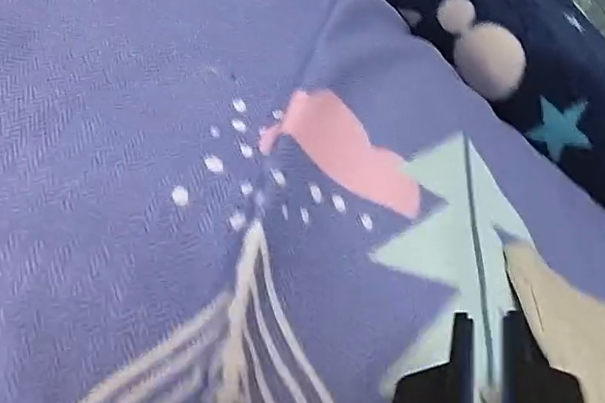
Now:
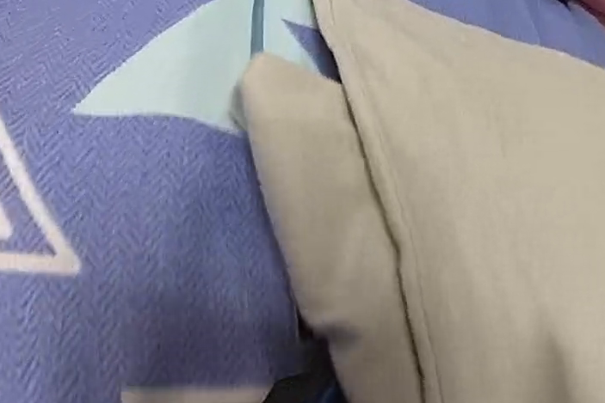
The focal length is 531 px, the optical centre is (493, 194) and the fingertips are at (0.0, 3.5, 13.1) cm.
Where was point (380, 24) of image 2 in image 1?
[564, 325]
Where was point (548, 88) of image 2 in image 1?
out of view
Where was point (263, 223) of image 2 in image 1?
out of view
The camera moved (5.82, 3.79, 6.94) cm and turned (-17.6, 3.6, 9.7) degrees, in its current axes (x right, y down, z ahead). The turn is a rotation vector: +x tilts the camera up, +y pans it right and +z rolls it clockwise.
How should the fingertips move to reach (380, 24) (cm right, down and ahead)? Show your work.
Same point in image 1: (564, 325)
Lens distortion: small
Corrected for the turn = (564, 325) rotated by (17.6, -3.6, -9.7) degrees = (536, 149)
Shift in x = 536 - 380 = 156 px
Pixels from centre = 536 - 493 = 43 px
Depth = (focal length × move right - pixels from centre × move ahead) / shift = (531 × 5.82 - 43 × 6.94) / 156 = (3090.42 - 298.42) / 156 = 2792 / 156 = 17.9 cm
Right of the camera ≈ -4.0 cm
Down from the camera ≈ -6.1 cm
From the fingertips = (right, down, depth) - fingertips = (-4.0, -6.1, 17.9) - (0.0, 3.5, 13.1) = (-4.0, -9.6, 4.8) cm
If I closed now, would that point be between the fingertips? no
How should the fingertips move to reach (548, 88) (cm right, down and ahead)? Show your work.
Same point in image 1: out of view, so can't triangulate
Depth ≈ 23.5 cm
Right of the camera = (x - centre x) × depth / focal length = (548 - 493) × 23.5 / 531 = 2.4 cm
Down from the camera = (y - centre y) × depth / focal length = (88 - 194) × 23.5 / 531 = -4.7 cm
From the fingertips = (right, down, depth) - fingertips = (2.4, -4.7, 23.5) - (0.0, 3.5, 13.1) = (2.4, -8.2, 10.4) cm
If I closed now, would that point be between the fingertips? no
